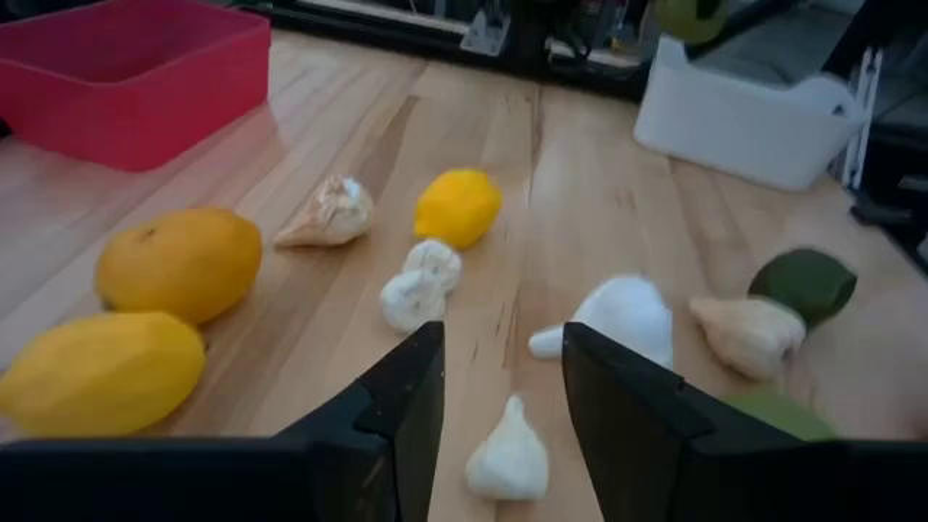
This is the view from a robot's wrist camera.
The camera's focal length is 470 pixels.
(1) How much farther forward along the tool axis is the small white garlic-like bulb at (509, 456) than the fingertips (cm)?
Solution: Roughly 6.0 cm.
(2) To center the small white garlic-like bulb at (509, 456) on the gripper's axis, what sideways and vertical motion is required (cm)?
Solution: 0.7 cm to the right, then 8.6 cm down.
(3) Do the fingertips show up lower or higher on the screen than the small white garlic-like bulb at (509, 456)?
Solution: Higher.
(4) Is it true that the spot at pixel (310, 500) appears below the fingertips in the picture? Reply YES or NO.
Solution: YES.
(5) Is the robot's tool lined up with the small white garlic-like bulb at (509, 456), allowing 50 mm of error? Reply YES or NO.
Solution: NO
